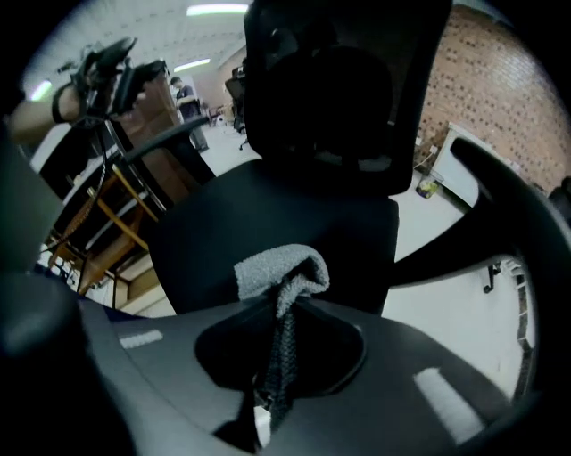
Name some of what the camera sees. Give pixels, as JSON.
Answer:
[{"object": "seat", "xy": [267, 213]}, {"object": "folded grey cloth", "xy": [281, 271]}]

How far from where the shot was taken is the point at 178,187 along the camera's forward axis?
67.5 cm

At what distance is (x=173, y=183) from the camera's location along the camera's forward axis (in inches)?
24.95
